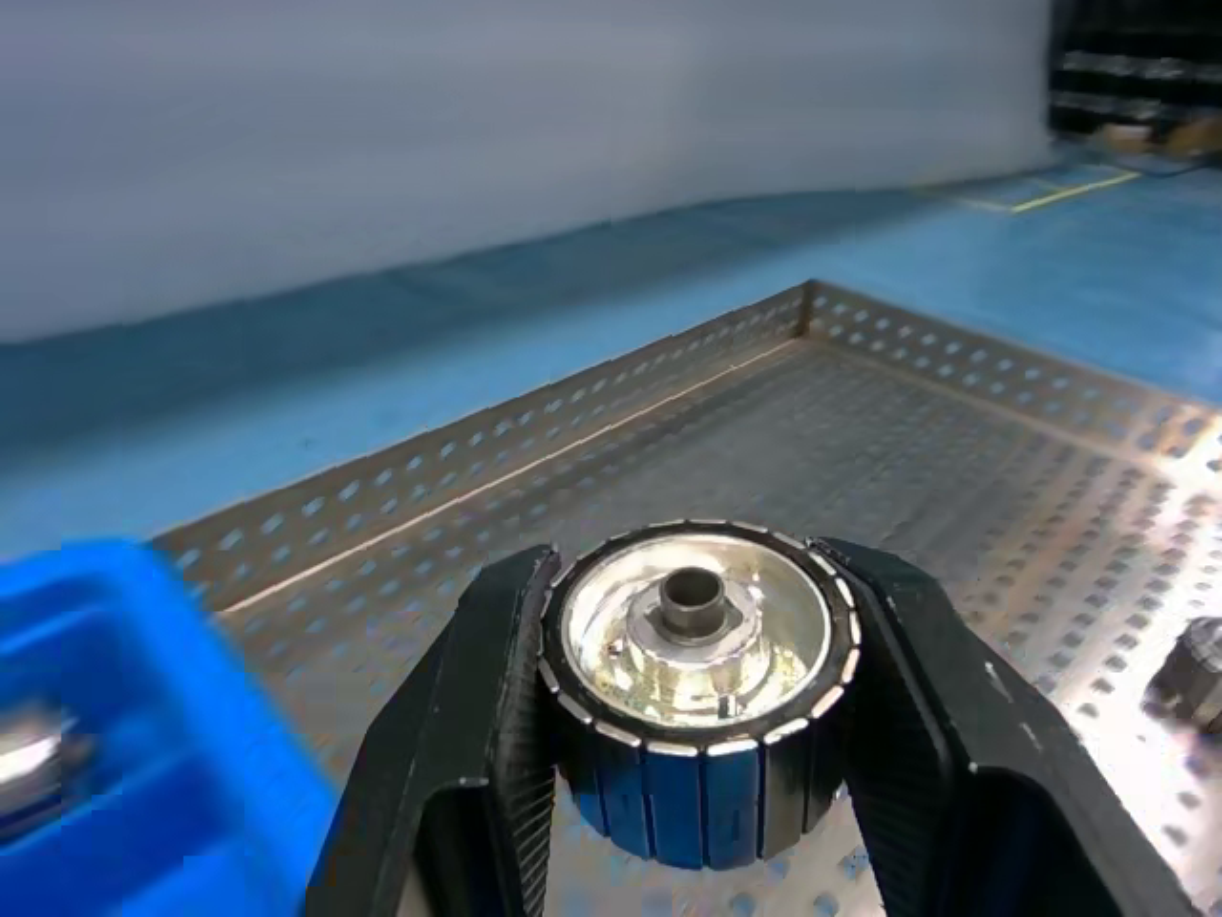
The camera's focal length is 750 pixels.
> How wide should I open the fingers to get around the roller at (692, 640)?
about 2.9 cm
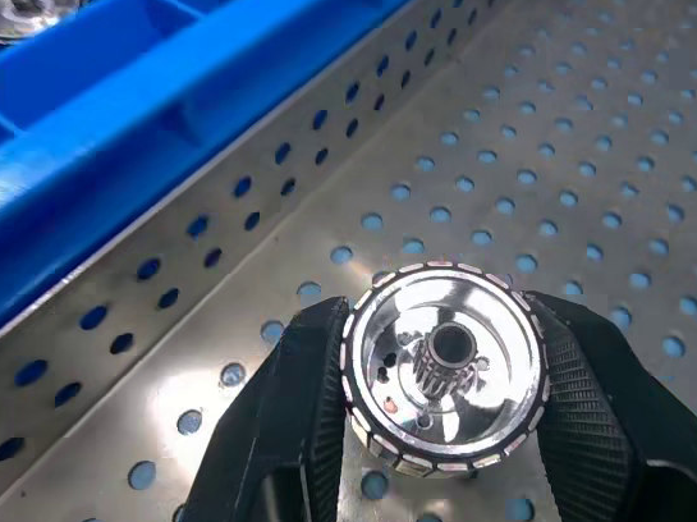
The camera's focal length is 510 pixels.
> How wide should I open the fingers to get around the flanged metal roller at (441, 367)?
about 3.4 cm
